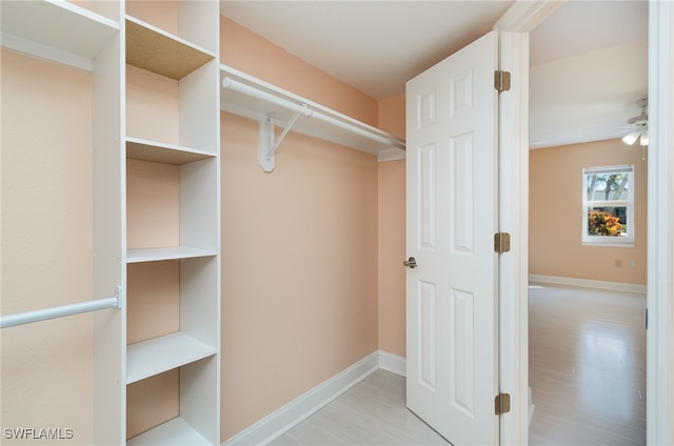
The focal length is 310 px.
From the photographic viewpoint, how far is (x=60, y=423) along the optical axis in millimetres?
1020

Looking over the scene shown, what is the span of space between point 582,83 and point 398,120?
60.5 inches

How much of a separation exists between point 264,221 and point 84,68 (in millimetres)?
984

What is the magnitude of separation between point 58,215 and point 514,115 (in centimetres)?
193

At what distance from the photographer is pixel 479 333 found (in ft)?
5.26

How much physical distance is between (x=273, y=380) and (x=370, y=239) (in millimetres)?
1289

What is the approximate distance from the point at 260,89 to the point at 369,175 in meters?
1.31

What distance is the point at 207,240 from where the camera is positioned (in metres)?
1.16

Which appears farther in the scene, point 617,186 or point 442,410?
point 617,186

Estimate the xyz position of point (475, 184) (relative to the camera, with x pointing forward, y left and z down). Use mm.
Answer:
(1623, -723, -201)

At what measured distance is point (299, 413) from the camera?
1.94 metres

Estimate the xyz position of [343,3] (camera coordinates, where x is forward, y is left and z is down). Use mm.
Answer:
(1466, -32, -1036)

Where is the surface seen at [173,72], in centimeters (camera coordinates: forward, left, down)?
(123, 65, -60)

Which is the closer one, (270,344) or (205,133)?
(205,133)

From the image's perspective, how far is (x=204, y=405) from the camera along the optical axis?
45.4 inches

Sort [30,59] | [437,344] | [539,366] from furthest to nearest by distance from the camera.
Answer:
[539,366], [437,344], [30,59]

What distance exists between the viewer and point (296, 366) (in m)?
1.96

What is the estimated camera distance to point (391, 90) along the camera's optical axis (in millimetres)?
2469

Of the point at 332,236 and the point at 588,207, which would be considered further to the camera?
the point at 588,207

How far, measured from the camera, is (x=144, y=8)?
4.05 ft

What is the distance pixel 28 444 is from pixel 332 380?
5.25 feet

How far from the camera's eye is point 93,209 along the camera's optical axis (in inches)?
42.3

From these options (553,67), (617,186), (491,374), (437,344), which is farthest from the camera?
(617,186)
